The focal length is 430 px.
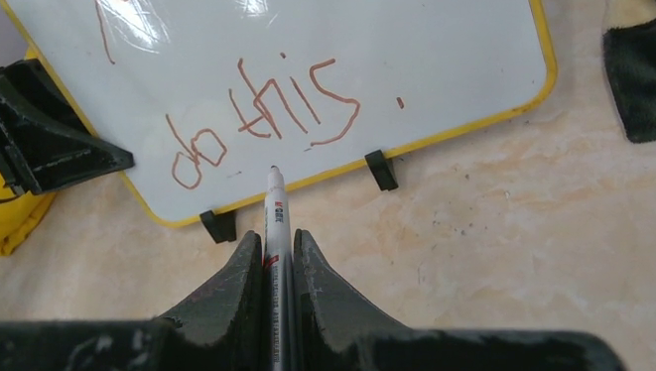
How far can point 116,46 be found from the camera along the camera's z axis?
0.310 meters

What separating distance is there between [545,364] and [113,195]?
0.529 m

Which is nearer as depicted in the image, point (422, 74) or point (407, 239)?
point (422, 74)

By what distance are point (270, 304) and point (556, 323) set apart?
22.7 cm

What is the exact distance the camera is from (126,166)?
35.6 cm

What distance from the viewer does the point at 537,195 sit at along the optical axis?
30.1 centimetres

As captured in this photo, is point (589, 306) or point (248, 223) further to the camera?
point (248, 223)

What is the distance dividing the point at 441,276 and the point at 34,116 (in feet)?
1.083

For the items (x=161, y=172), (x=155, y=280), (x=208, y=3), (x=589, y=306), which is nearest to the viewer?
(x=589, y=306)

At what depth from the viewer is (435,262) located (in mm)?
310

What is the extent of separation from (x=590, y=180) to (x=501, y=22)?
117mm

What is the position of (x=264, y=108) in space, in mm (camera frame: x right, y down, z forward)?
(-49, -58, 321)

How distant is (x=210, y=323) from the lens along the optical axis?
7.2 cm

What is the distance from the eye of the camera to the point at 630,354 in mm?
249

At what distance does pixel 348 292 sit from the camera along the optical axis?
9.5 centimetres

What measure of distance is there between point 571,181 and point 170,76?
11.54 inches

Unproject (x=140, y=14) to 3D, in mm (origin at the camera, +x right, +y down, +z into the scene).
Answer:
(-136, -124, 297)

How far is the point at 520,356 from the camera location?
0.035m

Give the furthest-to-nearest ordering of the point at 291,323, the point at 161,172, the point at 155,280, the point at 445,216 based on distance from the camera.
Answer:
the point at 155,280, the point at 161,172, the point at 445,216, the point at 291,323

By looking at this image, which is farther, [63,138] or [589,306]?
[63,138]

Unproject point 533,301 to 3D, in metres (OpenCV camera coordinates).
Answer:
(0.127, 0.072, 0.277)

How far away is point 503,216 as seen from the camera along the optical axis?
304 millimetres

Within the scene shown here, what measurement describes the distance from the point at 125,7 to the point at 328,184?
20.8 centimetres
